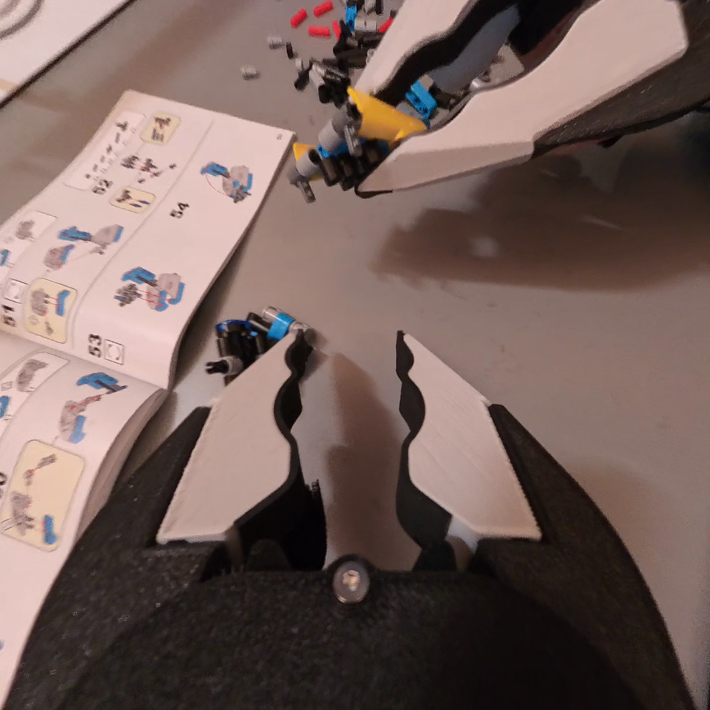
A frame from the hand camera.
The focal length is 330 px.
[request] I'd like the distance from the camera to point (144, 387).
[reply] 16.6 centimetres
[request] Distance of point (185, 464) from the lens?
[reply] 7.4 centimetres
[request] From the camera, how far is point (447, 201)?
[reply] 21.0 centimetres
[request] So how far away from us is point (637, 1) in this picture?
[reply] 9.6 centimetres
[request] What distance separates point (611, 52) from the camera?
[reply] 10.0 centimetres
